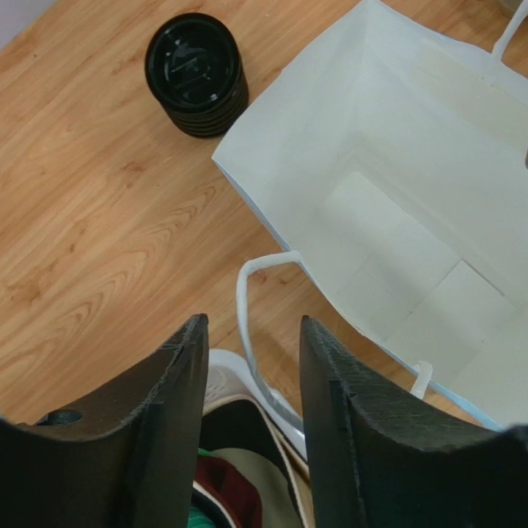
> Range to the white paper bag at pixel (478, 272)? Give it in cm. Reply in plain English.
Looks like 45.7 cm.
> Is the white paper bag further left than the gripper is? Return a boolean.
false
